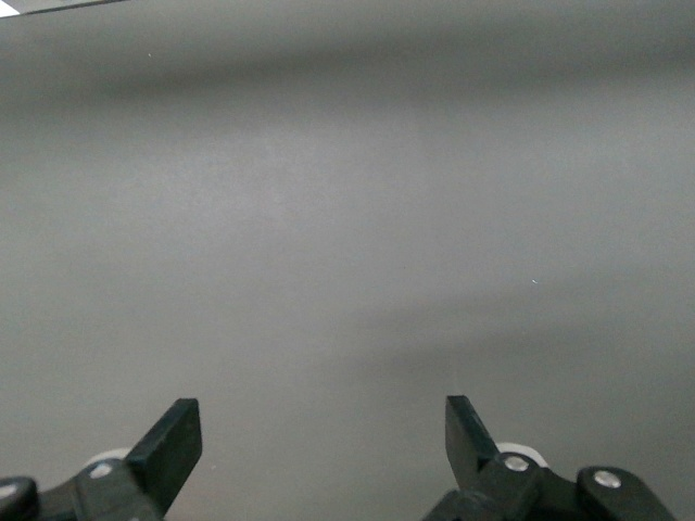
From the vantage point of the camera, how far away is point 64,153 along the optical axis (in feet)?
1.88

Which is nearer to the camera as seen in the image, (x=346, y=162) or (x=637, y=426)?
(x=346, y=162)

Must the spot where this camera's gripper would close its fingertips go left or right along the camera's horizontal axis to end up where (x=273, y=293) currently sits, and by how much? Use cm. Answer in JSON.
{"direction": "left", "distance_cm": 10.1}

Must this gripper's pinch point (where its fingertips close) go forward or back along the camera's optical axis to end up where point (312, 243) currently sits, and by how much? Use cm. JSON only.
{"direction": "forward", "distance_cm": 43.2}

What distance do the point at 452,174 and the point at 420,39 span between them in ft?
0.61

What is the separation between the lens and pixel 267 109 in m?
0.57

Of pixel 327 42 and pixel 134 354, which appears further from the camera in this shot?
pixel 134 354

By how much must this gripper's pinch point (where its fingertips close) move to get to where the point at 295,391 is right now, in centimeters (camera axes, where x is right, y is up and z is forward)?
(-7.0, -12.3, 45.3)

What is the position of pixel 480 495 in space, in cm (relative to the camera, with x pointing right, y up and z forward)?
(2.8, -4.9, 8.9)

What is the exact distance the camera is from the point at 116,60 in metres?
0.56

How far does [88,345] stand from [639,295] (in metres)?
0.81

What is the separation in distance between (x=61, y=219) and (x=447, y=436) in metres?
0.62

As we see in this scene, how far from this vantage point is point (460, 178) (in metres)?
0.59

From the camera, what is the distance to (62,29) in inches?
21.90

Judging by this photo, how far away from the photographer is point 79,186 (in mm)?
578

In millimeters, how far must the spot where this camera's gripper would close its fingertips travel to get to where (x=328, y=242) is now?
443

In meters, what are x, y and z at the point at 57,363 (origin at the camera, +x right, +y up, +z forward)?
(-0.424, -0.141, 0.602)

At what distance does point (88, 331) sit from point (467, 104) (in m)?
0.63

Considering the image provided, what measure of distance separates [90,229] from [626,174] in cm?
76.3

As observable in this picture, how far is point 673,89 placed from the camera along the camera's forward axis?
0.59 meters

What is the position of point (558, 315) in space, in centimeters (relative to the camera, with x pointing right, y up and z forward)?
(30.6, -7.4, 61.7)

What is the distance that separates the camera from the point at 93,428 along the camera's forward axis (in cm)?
61.4

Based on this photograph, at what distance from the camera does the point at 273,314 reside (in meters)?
0.60

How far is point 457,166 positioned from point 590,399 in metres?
0.41
